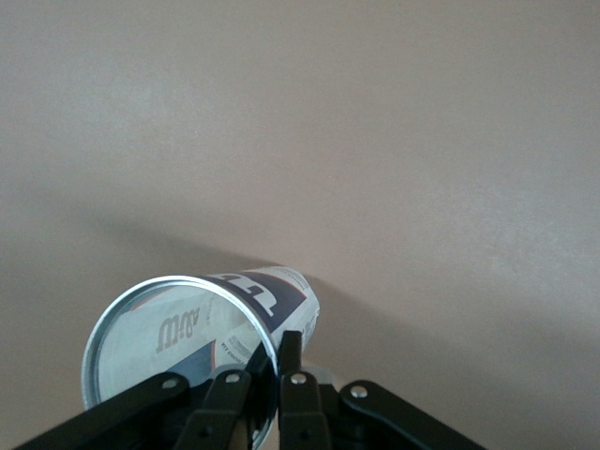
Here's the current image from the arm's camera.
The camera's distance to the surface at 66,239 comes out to 366 mm.
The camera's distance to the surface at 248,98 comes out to 348 mm.
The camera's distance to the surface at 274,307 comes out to 165 mm.
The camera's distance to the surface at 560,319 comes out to 329 mm.
